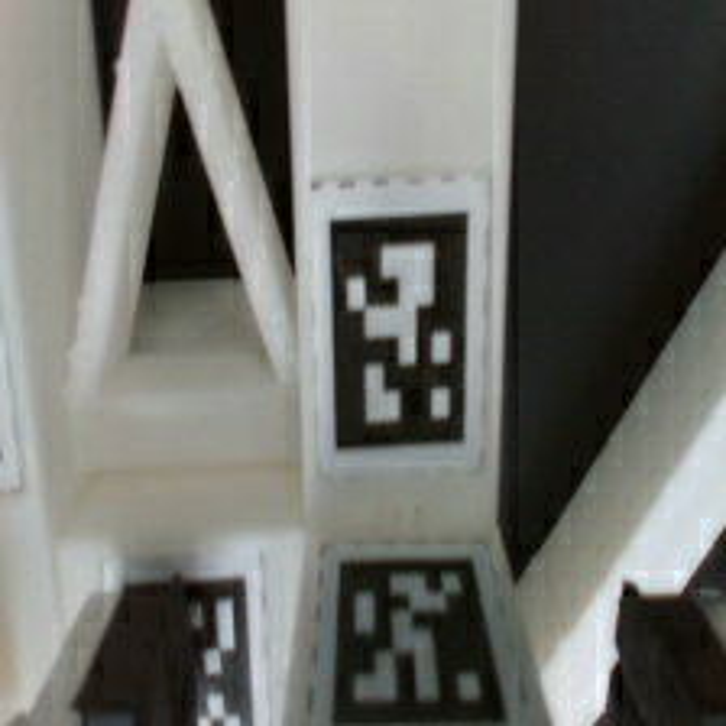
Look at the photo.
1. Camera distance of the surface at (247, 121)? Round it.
Approximately 0.17 meters.
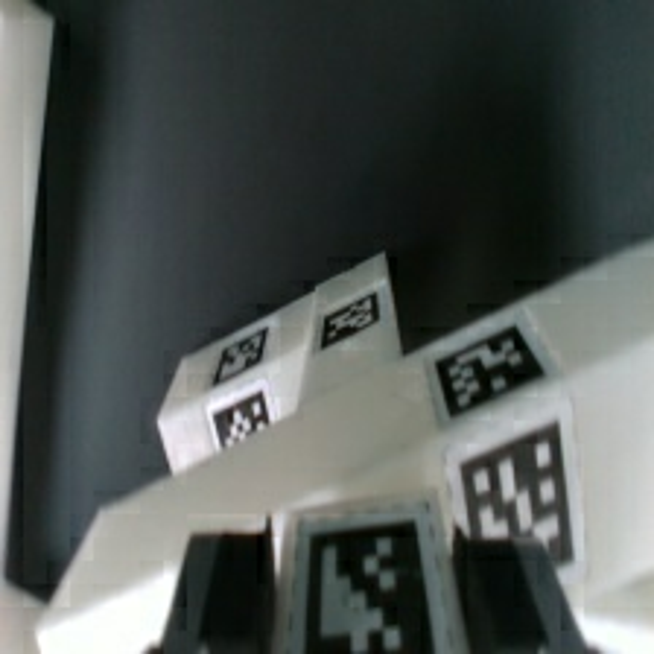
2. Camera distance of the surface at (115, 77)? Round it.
Approximately 0.19 meters.
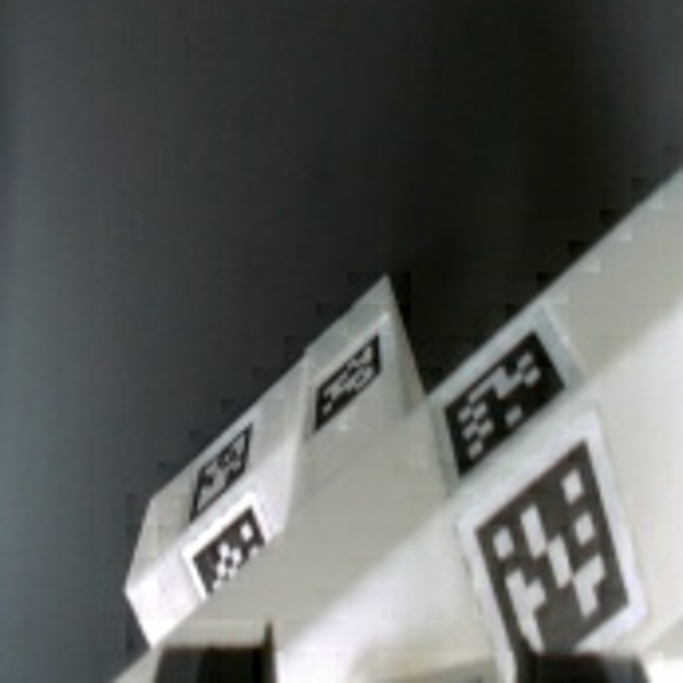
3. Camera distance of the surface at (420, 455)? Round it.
Approximately 0.12 meters.
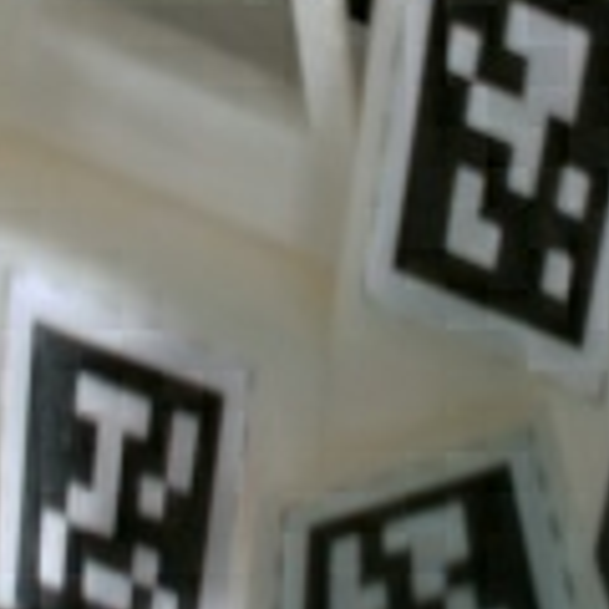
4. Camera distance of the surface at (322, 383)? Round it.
Approximately 0.09 meters.
